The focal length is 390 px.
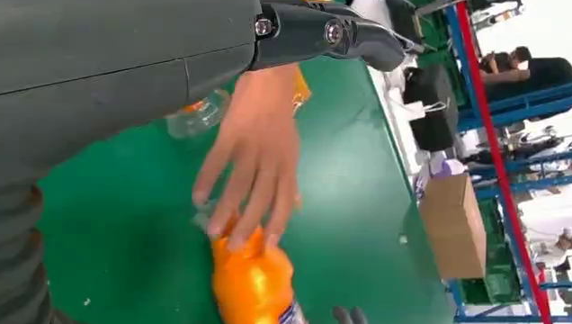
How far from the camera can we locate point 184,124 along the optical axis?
39.0 centimetres

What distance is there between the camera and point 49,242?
0.286m

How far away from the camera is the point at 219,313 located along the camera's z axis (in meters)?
0.401

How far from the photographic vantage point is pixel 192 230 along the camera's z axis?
0.395m
